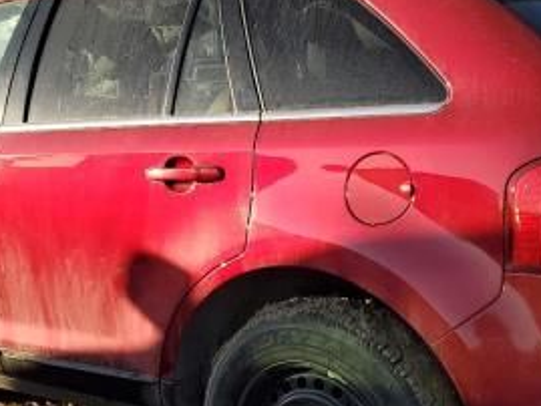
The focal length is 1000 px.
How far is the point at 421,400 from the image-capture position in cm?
260

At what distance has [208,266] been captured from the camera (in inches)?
116

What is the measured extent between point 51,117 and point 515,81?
1693mm

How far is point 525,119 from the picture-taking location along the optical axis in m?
2.51

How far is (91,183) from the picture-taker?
3.24 meters

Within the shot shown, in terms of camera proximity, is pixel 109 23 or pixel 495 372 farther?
pixel 109 23

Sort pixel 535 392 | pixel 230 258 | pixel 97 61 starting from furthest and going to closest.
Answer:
pixel 97 61 → pixel 230 258 → pixel 535 392

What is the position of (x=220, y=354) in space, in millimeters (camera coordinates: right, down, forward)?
(-152, 460, 2999)

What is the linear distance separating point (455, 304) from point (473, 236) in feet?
0.59

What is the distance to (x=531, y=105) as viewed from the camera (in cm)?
252

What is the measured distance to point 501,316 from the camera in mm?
2447

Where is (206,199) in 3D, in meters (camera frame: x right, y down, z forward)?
(-0.19, -0.01, 2.97)

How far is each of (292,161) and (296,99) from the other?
0.23m

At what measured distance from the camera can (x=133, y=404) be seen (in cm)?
330

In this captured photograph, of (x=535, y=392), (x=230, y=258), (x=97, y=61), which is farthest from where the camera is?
(x=97, y=61)

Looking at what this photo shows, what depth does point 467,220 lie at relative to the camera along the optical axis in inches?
98.3

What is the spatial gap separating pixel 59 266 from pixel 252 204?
33.5 inches

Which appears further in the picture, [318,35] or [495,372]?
[318,35]

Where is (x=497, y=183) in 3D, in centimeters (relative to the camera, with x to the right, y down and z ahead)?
(56, -5, 247)

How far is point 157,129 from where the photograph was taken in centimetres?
318

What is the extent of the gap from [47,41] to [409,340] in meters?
1.81

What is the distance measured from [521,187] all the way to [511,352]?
1.34 feet

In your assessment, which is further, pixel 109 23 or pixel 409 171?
pixel 109 23
